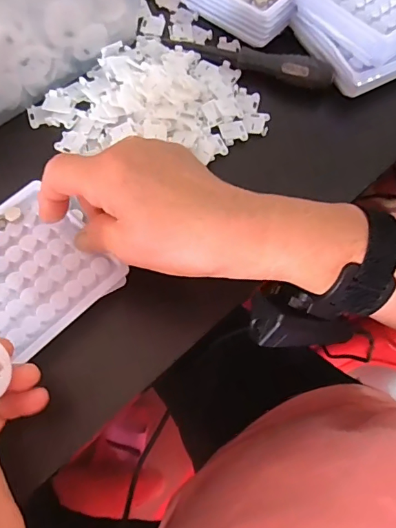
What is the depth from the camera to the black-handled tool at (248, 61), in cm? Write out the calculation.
Opposite edges: (164, 43), (333, 77)
Actual size across the view: about 14.4 cm
Apparent size = sqrt((333 - 164)^2 + (77 - 43)^2) = 172 px
Focal length: about 450 px
Depth = focal length * actual size / apparent size = 450 * 14.4 / 172 = 37.7 cm
